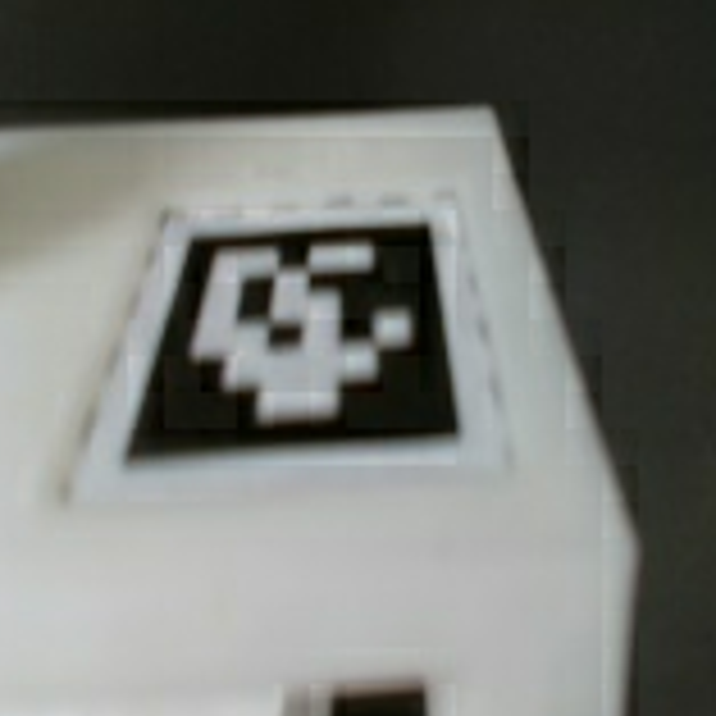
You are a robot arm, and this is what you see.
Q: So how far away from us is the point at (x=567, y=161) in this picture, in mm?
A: Around 129 millimeters.
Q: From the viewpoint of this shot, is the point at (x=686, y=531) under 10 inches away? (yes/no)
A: yes
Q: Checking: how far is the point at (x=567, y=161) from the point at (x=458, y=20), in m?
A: Close to 0.025 meters.
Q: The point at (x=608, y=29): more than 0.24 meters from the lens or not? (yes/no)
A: no
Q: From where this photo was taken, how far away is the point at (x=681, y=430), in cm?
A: Depth: 14.2 centimeters.
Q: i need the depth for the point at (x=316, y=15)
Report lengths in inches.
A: I'd estimate 4.9 inches.
